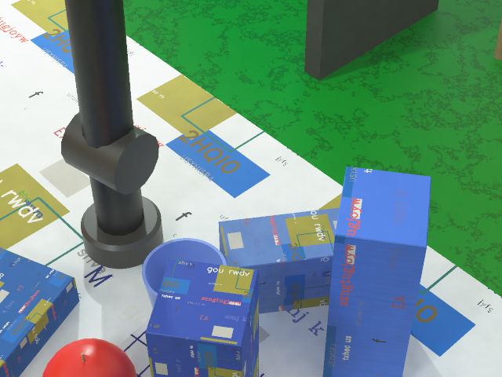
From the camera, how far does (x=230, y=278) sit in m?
0.679

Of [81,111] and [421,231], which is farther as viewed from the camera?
[81,111]

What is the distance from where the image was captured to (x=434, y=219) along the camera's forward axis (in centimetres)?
190.3

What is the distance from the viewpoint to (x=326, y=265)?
87.2 centimetres

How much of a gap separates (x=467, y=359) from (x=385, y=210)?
218 mm

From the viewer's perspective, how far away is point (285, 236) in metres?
0.883

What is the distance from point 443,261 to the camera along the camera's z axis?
0.956 metres

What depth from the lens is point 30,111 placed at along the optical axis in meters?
1.134

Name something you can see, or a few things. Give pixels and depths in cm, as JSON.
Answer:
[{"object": "box", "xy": [285, 256], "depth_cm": 86.4}]

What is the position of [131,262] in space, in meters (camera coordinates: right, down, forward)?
(-0.122, 0.076, 0.942)

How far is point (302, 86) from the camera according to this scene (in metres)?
2.221

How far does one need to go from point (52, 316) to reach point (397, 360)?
0.326 meters

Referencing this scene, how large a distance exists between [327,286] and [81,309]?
0.245 m

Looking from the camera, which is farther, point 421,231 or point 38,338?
point 38,338

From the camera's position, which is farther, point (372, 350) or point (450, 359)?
point (450, 359)

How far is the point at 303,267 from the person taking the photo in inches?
34.22

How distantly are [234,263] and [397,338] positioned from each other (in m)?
0.167

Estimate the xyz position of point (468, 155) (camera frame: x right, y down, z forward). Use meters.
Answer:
(0.482, -0.074, 2.043)
